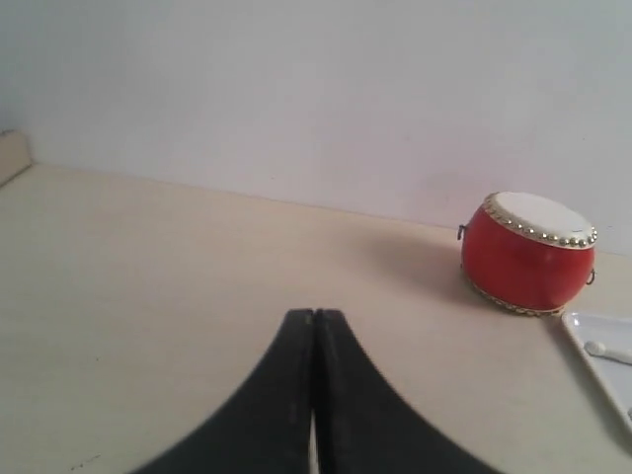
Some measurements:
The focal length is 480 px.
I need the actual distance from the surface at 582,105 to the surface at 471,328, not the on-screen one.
Close to 34.3 centimetres.
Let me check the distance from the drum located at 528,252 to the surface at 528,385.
Looks like 13.7 centimetres.
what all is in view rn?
A red drum with a white top, part of a pale tray with a small white object in it, a wooden-looking edge at the far left, a light tabletop, a plain wall and the dark gripper.
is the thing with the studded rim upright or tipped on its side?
It's upright, with its flat white top facing up.
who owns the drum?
Can't tell who owns it from the photo.
